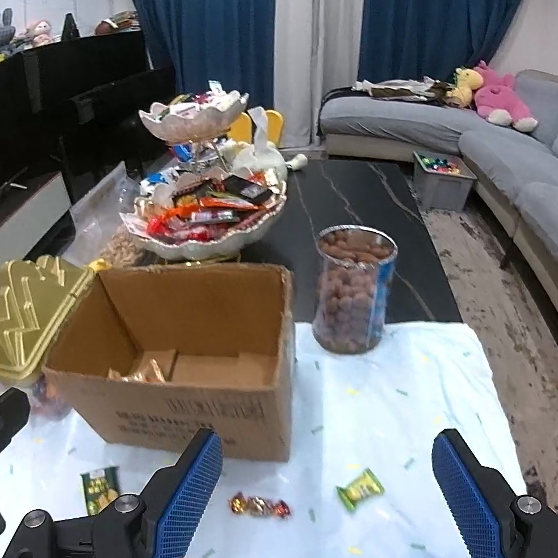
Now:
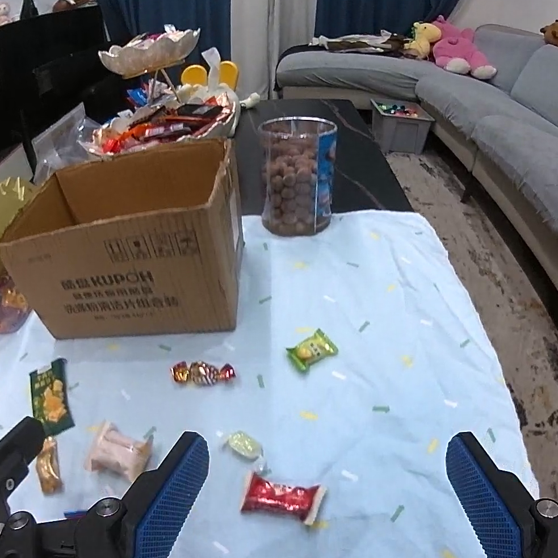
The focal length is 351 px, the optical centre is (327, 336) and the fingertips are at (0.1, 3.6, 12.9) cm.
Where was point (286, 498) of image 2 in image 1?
out of view
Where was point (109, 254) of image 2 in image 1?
[169, 406]
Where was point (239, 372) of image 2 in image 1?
[293, 506]
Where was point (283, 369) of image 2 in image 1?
[333, 505]
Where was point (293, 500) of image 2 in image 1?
out of view
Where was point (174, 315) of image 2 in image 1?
[231, 449]
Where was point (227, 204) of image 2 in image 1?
[287, 353]
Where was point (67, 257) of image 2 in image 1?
[124, 398]
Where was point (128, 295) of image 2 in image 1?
[187, 433]
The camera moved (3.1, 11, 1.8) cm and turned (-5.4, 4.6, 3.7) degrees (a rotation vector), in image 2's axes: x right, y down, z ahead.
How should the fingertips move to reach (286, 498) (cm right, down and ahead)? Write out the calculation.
Match in image 1: out of view, so can't triangulate
Depth ≈ 23.7 cm
Right of the camera ≈ -3.0 cm
Down from the camera ≈ 11.9 cm
Offset = (right, down, depth) − fingertips = (-3.0, 11.9, 23.7) − (0.1, 3.6, 12.9) = (-3.1, 8.3, 10.8) cm
Between the fingers? no
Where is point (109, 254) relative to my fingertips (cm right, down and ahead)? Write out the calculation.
Match in image 1: (169, 406)
Lens distortion: too large to triangulate
Depth ≈ 24.3 cm
Right of the camera ≈ -18.0 cm
Down from the camera ≈ -6.8 cm
Offset = (right, down, depth) − fingertips = (-18.0, -6.8, 24.3) − (0.1, 3.6, 12.9) = (-18.1, -10.4, 11.4) cm
Between the fingers? no
